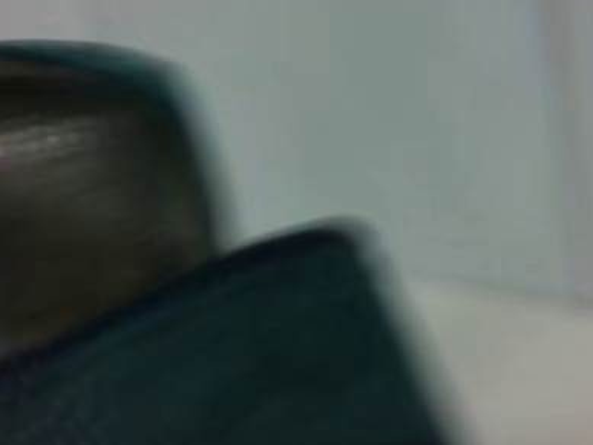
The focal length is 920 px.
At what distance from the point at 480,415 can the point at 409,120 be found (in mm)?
152

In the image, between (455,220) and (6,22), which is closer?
(455,220)

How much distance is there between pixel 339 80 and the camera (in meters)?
0.50

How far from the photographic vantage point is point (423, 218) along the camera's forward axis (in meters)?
0.51

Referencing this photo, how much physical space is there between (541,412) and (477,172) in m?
0.12

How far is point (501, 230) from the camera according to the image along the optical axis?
1.561 ft

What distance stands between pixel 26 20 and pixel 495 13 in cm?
38.0

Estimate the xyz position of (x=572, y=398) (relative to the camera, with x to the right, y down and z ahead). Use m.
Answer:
(0.133, 0.084, 0.447)

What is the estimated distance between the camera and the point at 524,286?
486 millimetres

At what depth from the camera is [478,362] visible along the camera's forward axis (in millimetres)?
492

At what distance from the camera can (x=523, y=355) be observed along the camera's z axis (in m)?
0.49

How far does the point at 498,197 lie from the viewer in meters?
0.47

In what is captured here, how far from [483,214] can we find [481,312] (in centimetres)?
7.1

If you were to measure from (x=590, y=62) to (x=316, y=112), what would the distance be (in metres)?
0.17

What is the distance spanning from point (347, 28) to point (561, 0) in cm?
12.3

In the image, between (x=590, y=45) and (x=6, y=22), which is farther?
(x=6, y=22)

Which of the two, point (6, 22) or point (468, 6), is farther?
point (6, 22)

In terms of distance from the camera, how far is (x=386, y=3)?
1.493 feet

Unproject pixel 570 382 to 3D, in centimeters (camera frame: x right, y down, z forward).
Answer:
(13.5, 7.9, 45.7)

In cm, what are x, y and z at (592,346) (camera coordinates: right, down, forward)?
(15.2, 6.3, 47.5)

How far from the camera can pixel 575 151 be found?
16.62 inches
